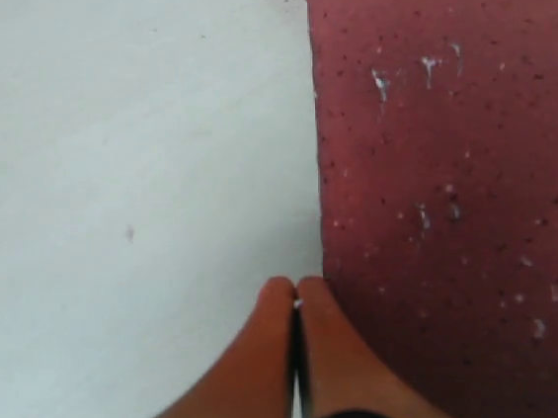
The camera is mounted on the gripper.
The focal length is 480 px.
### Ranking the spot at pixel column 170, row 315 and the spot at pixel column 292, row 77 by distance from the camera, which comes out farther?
The spot at pixel column 292, row 77.

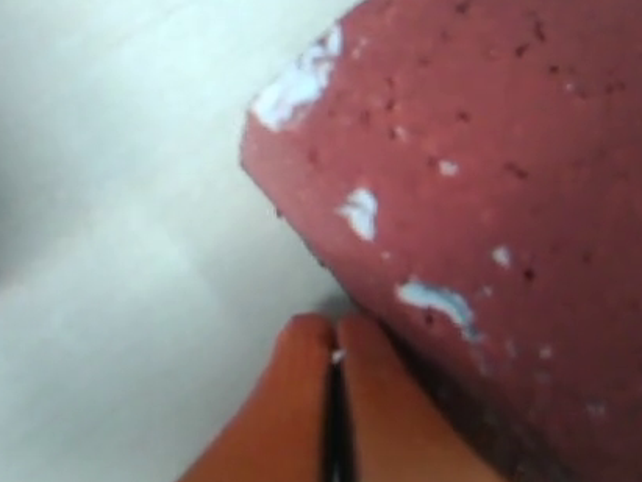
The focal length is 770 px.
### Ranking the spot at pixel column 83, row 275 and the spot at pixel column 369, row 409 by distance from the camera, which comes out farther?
The spot at pixel column 83, row 275.

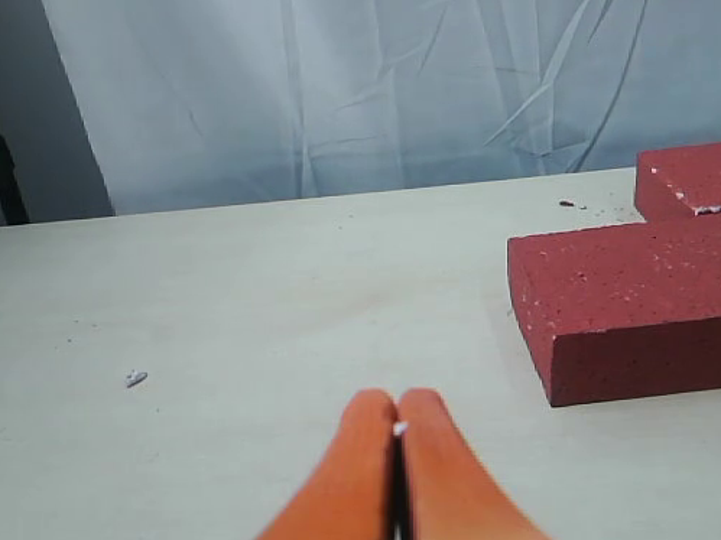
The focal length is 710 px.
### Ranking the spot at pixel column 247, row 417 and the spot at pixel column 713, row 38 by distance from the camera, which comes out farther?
The spot at pixel column 713, row 38.

